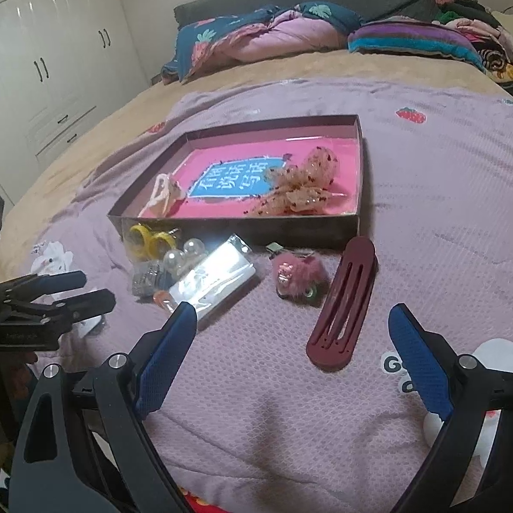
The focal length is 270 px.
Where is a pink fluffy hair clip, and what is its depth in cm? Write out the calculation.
Pixel: (298, 276)
Endpoints: (272, 275), (327, 280)
Apparent size = sqrt((327 - 272)^2 + (280 - 275)^2) = 55 px
Real size: about 4.3 cm
Distance from the camera = focal length * real size / apparent size = 270 * 4.3 / 55 = 21.1 cm
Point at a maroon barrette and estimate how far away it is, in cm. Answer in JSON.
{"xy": [332, 344], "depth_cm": 17.2}
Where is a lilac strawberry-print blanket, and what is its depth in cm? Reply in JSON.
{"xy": [506, 235], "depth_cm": 20.1}
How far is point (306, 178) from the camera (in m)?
0.266
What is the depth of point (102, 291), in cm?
15.9
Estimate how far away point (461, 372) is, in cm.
6.2
